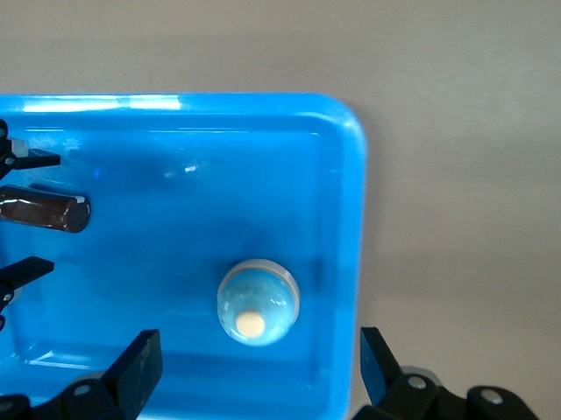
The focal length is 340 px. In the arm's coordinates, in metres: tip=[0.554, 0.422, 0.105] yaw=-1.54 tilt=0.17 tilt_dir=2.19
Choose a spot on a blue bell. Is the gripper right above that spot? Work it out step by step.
Blue bell: pixel (258, 303)
Spot straight below the gripper: (285, 260)
Offset right in the image ≈ -0.016 m
Offset up in the image ≈ -0.020 m
Image right, in the arm's axes = (cos(yaw), sin(yaw)) = (cos(-1.54), sin(-1.54)) = (0.031, -1.000)
Image up, in the arm's axes = (-sin(yaw), cos(yaw)) = (1.000, 0.031)
Move = offset right × image right + offset up × image up = -0.016 × (0.031, -1.000) + (-0.020) × (1.000, 0.031) = (-0.020, 0.015) m
New position = tip + move = (0.554, 0.422) + (-0.020, 0.015) = (0.534, 0.437) m
Distance to move = √((-0.020)² + 0.015²) = 0.025 m
Lined up (within 0.02 m)? 0.025 ≥ 0.02, so no
